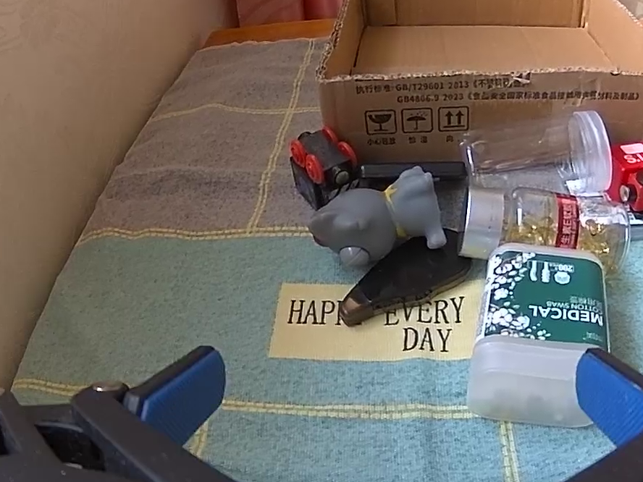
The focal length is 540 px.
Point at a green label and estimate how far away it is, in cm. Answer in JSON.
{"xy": [538, 294], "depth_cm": 24.6}
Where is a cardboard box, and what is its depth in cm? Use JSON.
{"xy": [429, 56], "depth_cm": 48.2}
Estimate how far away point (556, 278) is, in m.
0.253
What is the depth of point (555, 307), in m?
0.240
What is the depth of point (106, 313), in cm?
30.0
